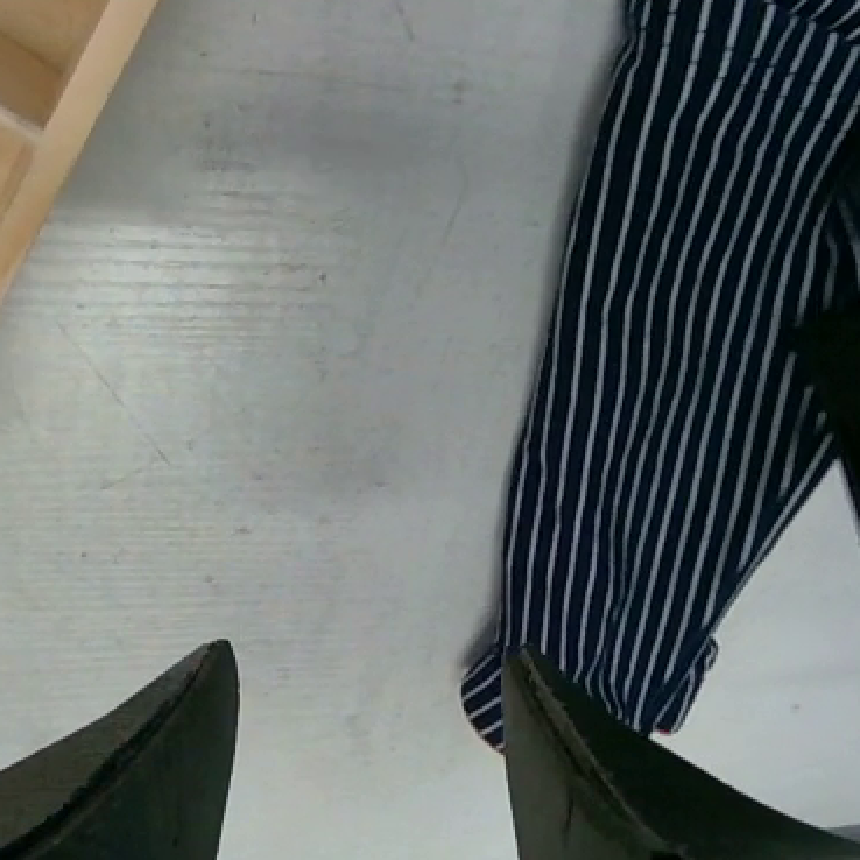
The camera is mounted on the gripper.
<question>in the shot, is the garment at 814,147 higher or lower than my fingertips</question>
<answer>higher</answer>
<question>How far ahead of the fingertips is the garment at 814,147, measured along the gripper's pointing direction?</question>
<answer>15 cm</answer>
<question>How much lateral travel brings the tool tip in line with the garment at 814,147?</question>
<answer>11 cm to the right</answer>
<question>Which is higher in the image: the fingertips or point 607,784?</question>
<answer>the fingertips</answer>
